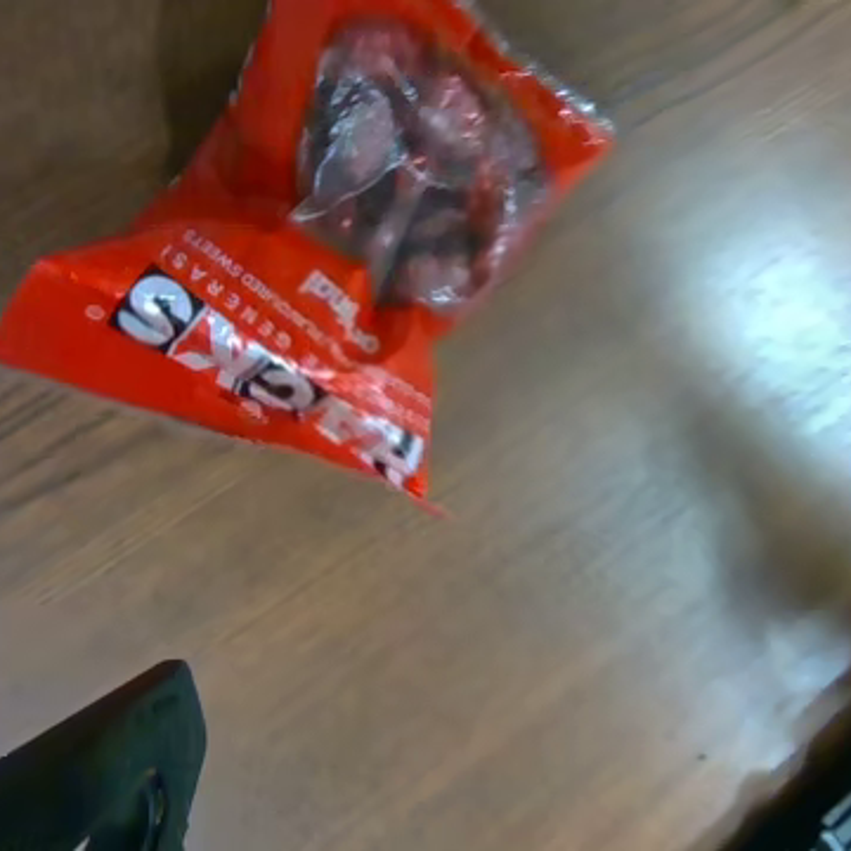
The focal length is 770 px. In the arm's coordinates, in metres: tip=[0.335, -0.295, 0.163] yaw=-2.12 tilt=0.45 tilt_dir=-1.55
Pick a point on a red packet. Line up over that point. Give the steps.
Red packet: at (291, 261)
Spot straight below the gripper: (362, 462)
Offset right in the image ≈ -0.014 m
Offset up in the image ≈ 0.052 m
Image right, in the arm's axes = (cos(yaw), sin(yaw)) = (cos(-2.12), sin(-2.12)) = (-0.522, -0.853)
Image up, in the arm's axes = (-sin(yaw), cos(yaw)) = (0.853, -0.522)
Move = offset right * image right + offset up * image up = -0.014 * (-0.522, -0.853) + 0.052 * (0.853, -0.522) = (0.052, -0.015) m
New position = tip + move = (0.335, -0.295) + (0.052, -0.015) = (0.387, -0.310) m
Distance to move = sqrt(0.052^2 + (-0.015)^2) = 0.054 m
Lined up before the move (within 0.02 m)? 0.054 >= 0.02, so no
